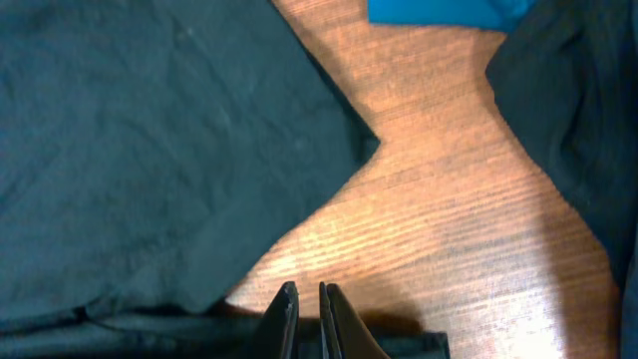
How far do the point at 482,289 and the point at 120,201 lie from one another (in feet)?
0.714

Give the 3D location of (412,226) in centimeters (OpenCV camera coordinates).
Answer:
(5.4, 2.7, 18.1)

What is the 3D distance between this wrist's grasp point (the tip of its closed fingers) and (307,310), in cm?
9.9

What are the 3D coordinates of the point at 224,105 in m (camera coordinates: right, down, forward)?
(-0.055, -0.044, 0.194)

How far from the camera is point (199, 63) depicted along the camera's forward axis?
0.645 feet

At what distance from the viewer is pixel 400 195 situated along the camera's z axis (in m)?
0.182

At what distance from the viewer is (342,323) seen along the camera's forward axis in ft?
0.220

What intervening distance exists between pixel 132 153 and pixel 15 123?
0.273ft

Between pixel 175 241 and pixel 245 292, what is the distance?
0.051 meters

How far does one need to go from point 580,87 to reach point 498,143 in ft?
0.141

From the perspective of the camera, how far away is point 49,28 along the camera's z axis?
20.7 centimetres

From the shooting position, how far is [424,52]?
0.185 m

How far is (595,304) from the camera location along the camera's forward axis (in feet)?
0.557

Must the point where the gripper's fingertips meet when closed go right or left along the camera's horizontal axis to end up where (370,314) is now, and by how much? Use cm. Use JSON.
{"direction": "right", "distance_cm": 3.1}

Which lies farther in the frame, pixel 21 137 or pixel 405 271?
pixel 21 137

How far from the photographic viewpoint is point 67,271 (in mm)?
197

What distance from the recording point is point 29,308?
0.198 meters

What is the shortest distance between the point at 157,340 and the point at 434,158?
192mm

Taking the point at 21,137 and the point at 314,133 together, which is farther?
the point at 21,137

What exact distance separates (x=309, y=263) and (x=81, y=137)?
163 millimetres

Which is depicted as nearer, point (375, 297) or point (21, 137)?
point (375, 297)

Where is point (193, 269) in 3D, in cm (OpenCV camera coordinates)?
(-7.2, 5.4, 19.0)

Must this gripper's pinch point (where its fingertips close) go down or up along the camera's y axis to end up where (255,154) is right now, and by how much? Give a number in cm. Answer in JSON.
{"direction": "up", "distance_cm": 4.9}

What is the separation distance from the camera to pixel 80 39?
0.672ft

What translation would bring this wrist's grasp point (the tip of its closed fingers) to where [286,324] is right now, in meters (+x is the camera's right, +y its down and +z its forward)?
(-0.006, -0.004, -0.028)
